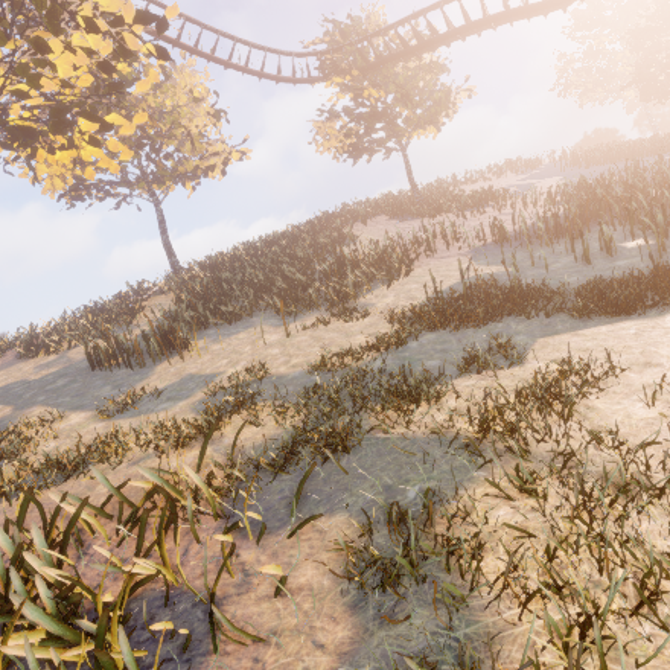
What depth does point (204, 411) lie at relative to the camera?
983 centimetres

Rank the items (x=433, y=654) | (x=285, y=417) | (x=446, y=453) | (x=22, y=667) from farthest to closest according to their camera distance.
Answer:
(x=285, y=417) > (x=446, y=453) > (x=22, y=667) > (x=433, y=654)

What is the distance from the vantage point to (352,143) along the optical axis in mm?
28542

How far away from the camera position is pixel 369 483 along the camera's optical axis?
572 cm

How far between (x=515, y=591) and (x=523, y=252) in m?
13.5

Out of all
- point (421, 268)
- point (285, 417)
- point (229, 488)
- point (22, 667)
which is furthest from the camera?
point (421, 268)

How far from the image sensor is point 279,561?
15.9 ft

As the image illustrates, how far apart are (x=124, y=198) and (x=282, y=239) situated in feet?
31.9

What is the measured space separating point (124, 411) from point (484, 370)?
7866 mm

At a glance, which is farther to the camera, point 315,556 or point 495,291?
point 495,291

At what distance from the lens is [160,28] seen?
11.5 meters

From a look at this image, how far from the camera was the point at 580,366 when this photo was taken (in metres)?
6.46

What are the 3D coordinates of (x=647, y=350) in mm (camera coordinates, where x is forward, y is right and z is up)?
(6838, 4596, -219)

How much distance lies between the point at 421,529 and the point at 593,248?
38.4ft

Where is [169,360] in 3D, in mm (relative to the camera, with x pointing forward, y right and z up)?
(14973, -4799, -646)

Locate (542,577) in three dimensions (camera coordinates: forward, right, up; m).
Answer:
(3.71, 1.56, -1.79)

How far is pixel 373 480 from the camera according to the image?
5.75 m

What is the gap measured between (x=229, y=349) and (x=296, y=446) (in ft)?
25.7

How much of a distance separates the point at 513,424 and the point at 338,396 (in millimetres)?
3147

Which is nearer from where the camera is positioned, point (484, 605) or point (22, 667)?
point (484, 605)

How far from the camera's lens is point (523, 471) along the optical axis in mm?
4534

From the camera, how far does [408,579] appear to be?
13.5 feet

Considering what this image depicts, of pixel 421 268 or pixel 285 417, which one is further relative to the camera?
pixel 421 268
